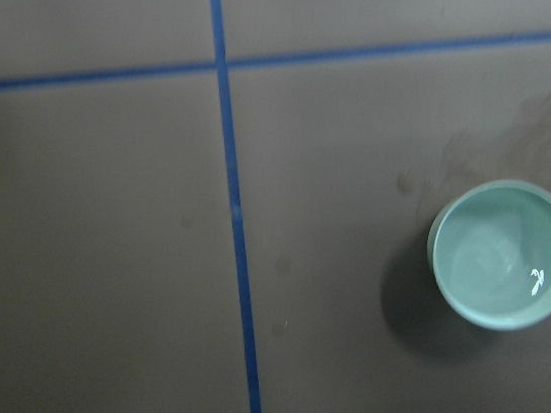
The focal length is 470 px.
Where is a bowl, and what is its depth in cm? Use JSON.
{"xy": [503, 243], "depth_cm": 40.9}
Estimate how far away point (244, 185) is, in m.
0.41
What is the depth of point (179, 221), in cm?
41.2
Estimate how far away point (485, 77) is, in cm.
41.9
